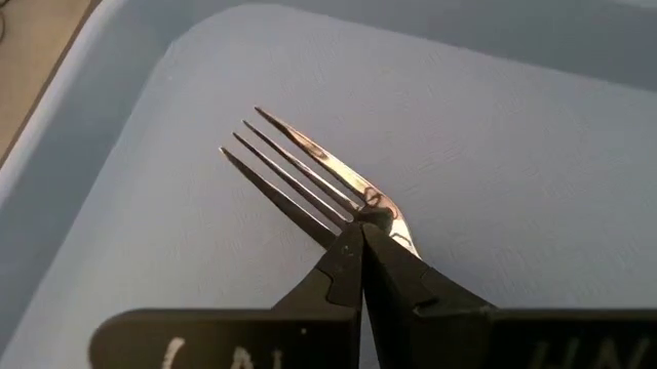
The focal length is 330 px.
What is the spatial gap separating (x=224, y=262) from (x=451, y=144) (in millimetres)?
90

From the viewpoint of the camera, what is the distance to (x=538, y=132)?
0.358 ft

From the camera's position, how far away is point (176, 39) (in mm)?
146

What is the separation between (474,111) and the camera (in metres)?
0.115

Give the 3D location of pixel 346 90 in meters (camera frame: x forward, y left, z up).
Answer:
(0.126, -0.006, 0.037)

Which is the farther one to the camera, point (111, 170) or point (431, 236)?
point (111, 170)

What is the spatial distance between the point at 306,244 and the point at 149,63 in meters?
0.105

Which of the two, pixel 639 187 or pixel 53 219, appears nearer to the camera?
pixel 639 187

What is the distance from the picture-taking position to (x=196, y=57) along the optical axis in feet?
0.466

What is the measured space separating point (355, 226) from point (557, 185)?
6.5cm

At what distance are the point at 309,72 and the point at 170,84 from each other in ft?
0.199

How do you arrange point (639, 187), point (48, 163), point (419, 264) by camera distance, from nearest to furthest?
point (419, 264) → point (639, 187) → point (48, 163)

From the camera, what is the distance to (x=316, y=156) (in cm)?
12.2

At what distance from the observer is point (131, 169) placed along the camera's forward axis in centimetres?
13.5

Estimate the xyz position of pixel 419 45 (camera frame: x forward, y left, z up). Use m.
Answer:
(0.125, -0.033, 0.054)

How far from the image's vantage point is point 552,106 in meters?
0.110

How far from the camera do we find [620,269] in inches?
3.78

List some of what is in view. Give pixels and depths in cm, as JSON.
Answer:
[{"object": "tines", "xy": [297, 161], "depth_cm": 12.3}]
